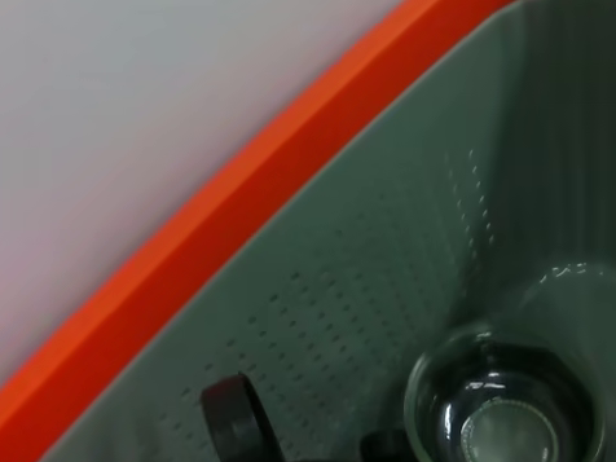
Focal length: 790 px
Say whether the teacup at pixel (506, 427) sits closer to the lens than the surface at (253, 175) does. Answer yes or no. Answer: no
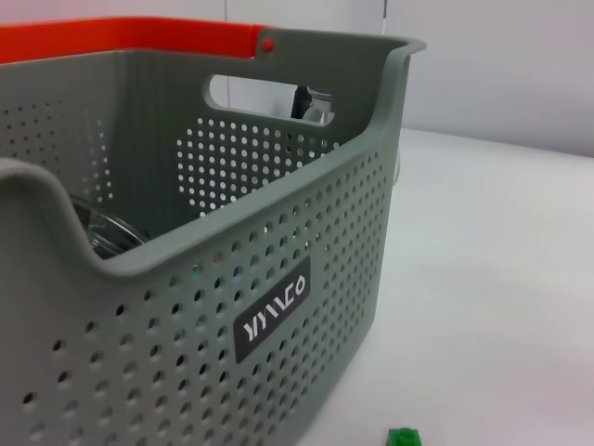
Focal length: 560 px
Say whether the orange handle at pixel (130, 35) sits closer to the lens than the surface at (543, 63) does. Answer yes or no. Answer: yes
